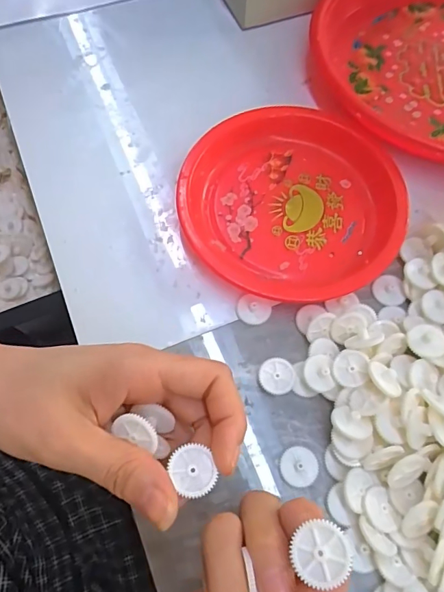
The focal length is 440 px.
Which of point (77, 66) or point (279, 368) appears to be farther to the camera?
point (77, 66)

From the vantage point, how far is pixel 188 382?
0.651ft

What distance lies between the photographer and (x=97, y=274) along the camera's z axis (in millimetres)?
303

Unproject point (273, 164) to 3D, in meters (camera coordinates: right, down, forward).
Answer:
(0.038, -0.097, 0.329)

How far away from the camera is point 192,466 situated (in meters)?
0.192

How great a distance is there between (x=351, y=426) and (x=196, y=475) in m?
0.094

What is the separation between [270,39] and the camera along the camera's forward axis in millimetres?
395

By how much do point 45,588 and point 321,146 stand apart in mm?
359

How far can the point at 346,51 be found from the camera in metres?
0.361

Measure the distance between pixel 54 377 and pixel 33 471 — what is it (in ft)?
0.587

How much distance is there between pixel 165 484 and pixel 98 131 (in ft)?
0.909

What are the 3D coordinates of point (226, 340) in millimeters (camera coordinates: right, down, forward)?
(3, 28, 280)

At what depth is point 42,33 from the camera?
37.7 cm

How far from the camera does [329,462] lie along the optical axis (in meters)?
0.250

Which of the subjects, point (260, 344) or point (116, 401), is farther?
point (260, 344)

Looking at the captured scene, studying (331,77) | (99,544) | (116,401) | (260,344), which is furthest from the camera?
(331,77)

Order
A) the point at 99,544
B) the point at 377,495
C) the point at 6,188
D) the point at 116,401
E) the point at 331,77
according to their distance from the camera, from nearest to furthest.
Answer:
the point at 116,401 → the point at 377,495 → the point at 99,544 → the point at 331,77 → the point at 6,188

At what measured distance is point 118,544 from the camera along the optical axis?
309 mm

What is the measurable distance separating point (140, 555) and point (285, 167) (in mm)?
295

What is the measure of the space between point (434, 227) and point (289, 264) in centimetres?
9.7

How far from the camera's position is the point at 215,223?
30.7cm

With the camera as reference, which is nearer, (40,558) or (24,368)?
(24,368)

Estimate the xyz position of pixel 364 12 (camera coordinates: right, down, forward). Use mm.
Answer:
(119, -237, 372)
